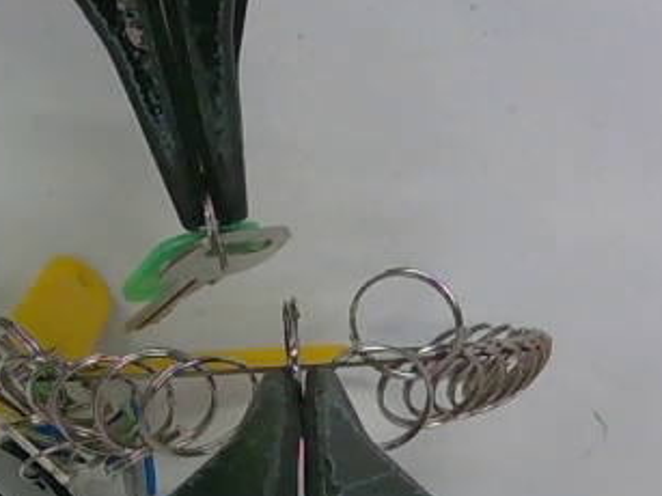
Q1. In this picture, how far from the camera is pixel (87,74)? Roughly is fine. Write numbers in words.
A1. twenty-five centimetres

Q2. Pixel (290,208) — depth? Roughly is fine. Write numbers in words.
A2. twenty-seven centimetres

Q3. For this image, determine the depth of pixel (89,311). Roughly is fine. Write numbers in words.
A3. twenty-two centimetres

